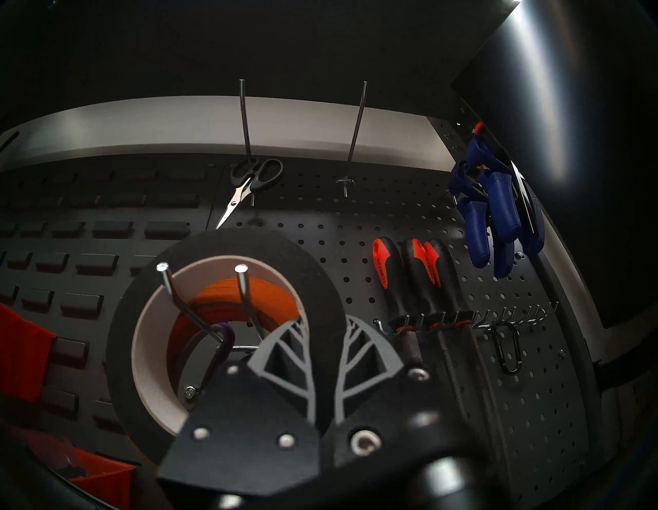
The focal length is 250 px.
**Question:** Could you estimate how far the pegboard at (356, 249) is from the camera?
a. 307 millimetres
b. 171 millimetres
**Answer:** a

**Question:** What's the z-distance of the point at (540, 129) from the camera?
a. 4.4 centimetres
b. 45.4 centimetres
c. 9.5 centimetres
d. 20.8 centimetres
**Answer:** d

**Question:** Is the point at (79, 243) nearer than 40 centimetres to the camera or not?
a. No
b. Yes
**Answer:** b

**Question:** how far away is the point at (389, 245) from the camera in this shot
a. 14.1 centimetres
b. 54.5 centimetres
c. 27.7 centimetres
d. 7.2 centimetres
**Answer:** c

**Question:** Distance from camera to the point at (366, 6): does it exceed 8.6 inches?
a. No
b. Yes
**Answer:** b

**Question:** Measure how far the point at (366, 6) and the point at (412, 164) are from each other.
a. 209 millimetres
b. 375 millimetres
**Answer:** b

